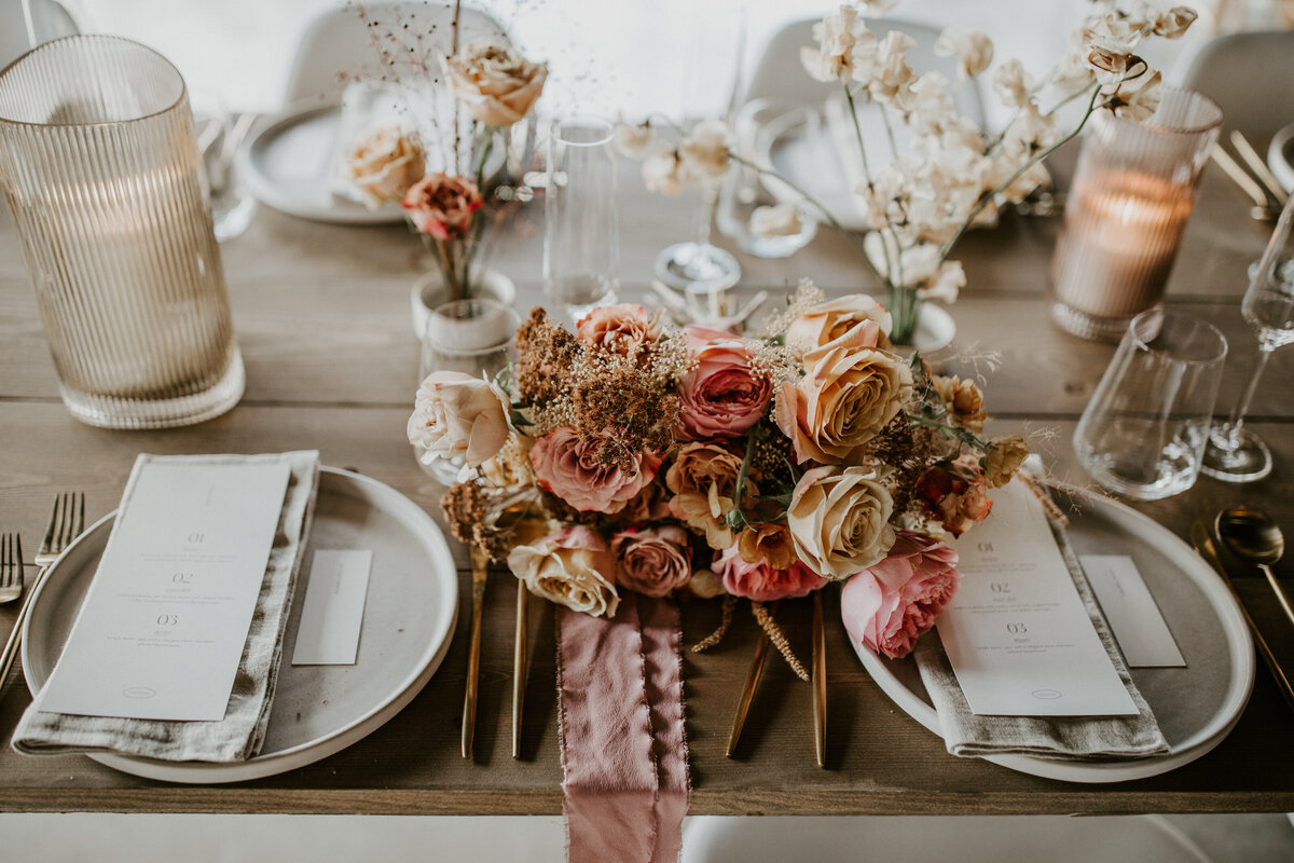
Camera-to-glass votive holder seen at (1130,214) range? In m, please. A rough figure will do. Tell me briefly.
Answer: Depth: 1.07 metres.
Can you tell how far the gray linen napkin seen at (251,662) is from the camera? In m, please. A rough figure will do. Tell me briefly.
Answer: 0.80 metres, roughly.
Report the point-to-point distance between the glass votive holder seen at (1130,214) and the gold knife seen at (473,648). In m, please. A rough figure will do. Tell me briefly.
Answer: That's roughly 0.61 metres.
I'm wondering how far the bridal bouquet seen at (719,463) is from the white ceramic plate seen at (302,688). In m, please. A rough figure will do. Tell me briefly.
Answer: ~0.28 metres
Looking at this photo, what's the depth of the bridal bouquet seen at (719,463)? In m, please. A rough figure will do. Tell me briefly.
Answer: It's 0.80 metres away.
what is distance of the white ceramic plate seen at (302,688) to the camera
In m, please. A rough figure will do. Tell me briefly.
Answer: Its depth is about 0.80 metres.
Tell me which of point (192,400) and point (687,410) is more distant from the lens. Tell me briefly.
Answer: Point (192,400).
